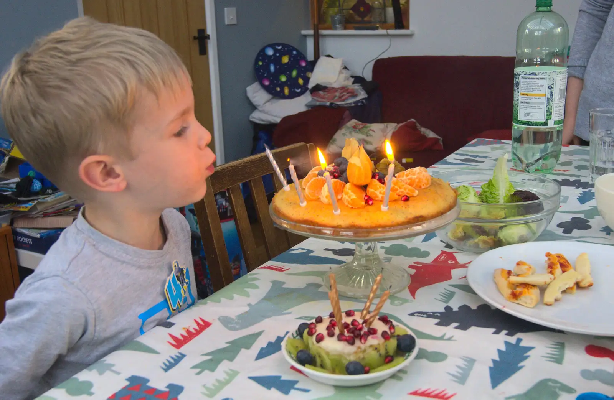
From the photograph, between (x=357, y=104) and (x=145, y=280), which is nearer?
(x=145, y=280)

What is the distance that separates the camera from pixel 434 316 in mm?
864

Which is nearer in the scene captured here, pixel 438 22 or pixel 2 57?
pixel 2 57

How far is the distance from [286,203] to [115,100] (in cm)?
30

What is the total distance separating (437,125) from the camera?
4.22 metres

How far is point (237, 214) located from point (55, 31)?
0.57m

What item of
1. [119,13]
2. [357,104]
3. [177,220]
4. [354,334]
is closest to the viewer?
[354,334]

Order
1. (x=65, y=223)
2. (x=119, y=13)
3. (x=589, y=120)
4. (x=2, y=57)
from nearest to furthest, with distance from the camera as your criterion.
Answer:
(x=589, y=120) < (x=65, y=223) < (x=2, y=57) < (x=119, y=13)

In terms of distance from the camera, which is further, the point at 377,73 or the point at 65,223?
the point at 377,73

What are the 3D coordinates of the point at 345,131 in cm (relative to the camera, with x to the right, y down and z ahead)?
(26, -45, 390)

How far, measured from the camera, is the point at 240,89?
4566mm

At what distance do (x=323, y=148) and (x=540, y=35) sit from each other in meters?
2.13

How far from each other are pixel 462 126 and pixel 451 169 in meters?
2.83

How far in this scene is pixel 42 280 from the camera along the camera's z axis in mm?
902

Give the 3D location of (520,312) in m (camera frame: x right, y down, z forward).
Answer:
(0.29, 0.16, 0.81)

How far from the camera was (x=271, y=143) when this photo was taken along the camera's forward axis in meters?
4.32

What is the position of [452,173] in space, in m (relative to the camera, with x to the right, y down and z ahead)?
(0.34, -0.06, 1.37)

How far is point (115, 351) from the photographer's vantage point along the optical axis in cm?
78

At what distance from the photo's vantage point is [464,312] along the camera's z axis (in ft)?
2.87

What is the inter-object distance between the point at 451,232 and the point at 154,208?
550 millimetres

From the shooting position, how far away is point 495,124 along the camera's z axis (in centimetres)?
403

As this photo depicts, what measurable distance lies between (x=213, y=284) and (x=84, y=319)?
0.40 m

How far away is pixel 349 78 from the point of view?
14.9 feet
